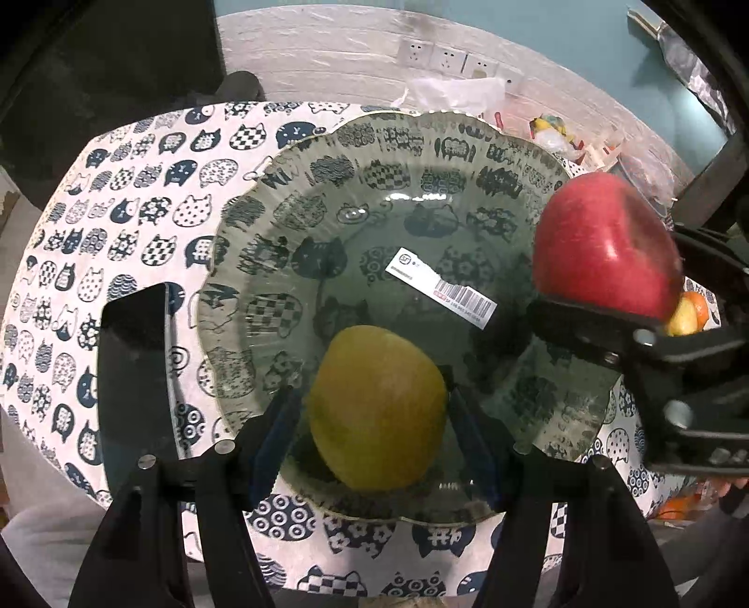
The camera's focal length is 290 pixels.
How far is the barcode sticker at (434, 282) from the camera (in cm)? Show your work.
Real size ~ 7.7 cm
Opposite edges: (393, 257), (491, 318)
Size in the image = sqrt((491 - 393)**2 + (318 - 257)**2) = 115 px
Depth = focal length * real size / size in the image = 290 * 7.7 / 115 = 19.4 cm
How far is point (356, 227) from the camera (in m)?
0.207
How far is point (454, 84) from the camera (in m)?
0.495
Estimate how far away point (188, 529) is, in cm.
11.2
